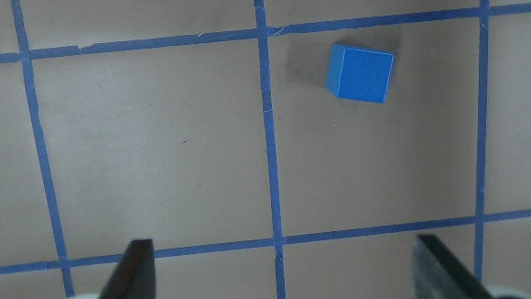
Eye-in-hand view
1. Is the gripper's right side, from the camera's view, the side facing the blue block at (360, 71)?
Yes.
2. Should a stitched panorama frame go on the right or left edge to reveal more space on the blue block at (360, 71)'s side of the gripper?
Right.
